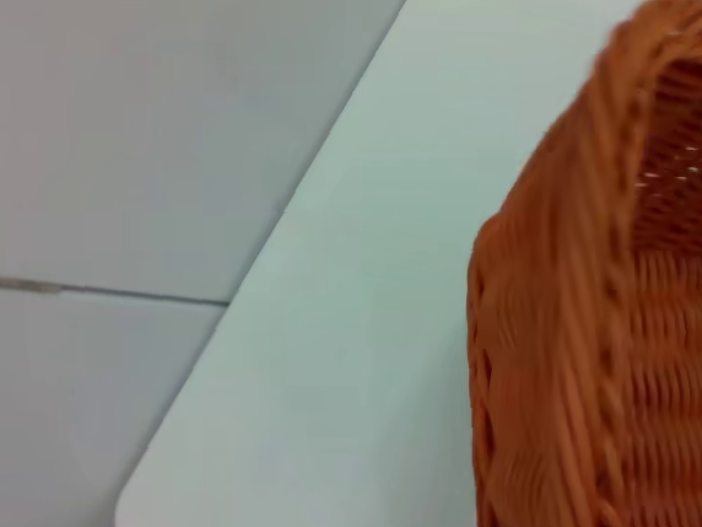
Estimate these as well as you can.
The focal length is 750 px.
[request] I'd like the distance from the camera to the surface at (x=239, y=246). (in inches)
[reply] Roughly 18.4 in.
[request] How far is the surface at (x=228, y=426) from me, looking through this camera in inches?
[reply] Roughly 18.8 in.
[request] Which is farther away in this picture, the surface at (x=98, y=105) or the surface at (x=65, y=304)?
[reply] The surface at (x=65, y=304).
[request] Need the farther of the surface at (x=25, y=64) and the surface at (x=189, y=234) from the camera.
[reply] The surface at (x=189, y=234).
[request] Looking at this photo, what's the depth of the surface at (x=513, y=157) in inches?
[reply] Roughly 15.2 in.
[request] Estimate the real-world distance between the surface at (x=65, y=304) and the surface at (x=25, y=64). (in inches)
[reply] Roughly 5.4 in.
